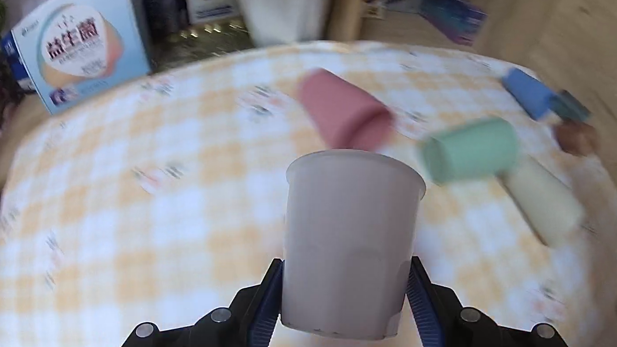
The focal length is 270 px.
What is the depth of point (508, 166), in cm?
27.9
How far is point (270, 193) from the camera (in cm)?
25.6
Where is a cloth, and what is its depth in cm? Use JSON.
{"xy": [143, 203], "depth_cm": 22.4}
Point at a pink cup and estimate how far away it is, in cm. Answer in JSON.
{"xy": [352, 119], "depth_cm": 23.5}
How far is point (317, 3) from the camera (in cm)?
34.3
